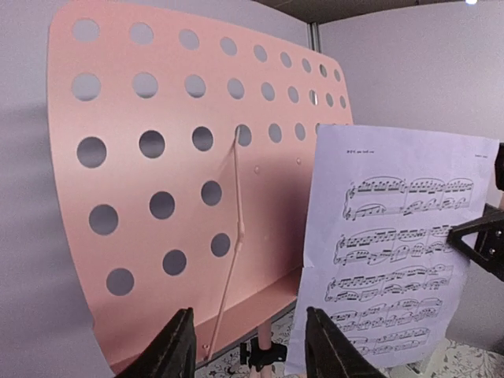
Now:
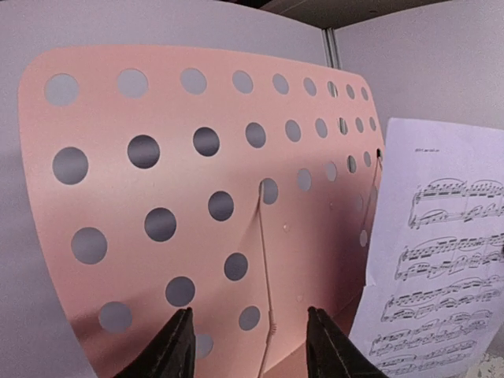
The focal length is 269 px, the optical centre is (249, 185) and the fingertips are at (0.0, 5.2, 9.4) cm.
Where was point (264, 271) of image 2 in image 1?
[235, 202]
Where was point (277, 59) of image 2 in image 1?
[259, 33]
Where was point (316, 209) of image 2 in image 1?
[285, 161]
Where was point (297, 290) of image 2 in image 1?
[264, 230]
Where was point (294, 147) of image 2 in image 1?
[268, 105]
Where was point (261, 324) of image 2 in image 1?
[230, 254]
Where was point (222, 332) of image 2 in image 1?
[195, 253]
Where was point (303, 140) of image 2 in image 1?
[276, 101]
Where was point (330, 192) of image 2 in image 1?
[298, 151]
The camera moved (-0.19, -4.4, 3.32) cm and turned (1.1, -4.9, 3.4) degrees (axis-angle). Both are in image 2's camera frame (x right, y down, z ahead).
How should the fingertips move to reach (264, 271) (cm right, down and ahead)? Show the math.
Same point in image 1: (235, 202)
Lens distortion: small
Corrected for the turn = (235, 202) rotated by (-1.1, 4.9, -3.4) degrees = (259, 207)
Parallax in y = 207 − 271 = -64 px
Pixels from centre = 207 − 185 = 22 px
Depth = (focal length × move down − pixels from centre × move ahead) ÷ parallax = (269 × (-4.4) − 22 × 3.32) ÷ (-64) = (-1183.6 − 73.04) ÷ (-64) = -1256.64 ÷ (-64) = 19.6 cm
Right of the camera ≈ 1.1 cm
Down from the camera ≈ 6.5 cm
From the fingertips = (right, down, depth) − fingertips = (1.1, 6.5, 19.6) − (0.0, 5.2, 9.4) = (1.1, 1.3, 10.2) cm
Between the fingers? no
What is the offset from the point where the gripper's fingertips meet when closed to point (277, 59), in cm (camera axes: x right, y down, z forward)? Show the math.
Same point in image 1: (259, 33)
Lens distortion: too large to triangulate
Depth ≈ 22.4 cm
Right of the camera ≈ 2.5 cm
Down from the camera ≈ -11.4 cm
From the fingertips = (right, down, depth) − fingertips = (2.5, -11.4, 22.4) − (0.0, 5.2, 9.4) = (2.5, -16.6, 13.0) cm
Between the fingers? no
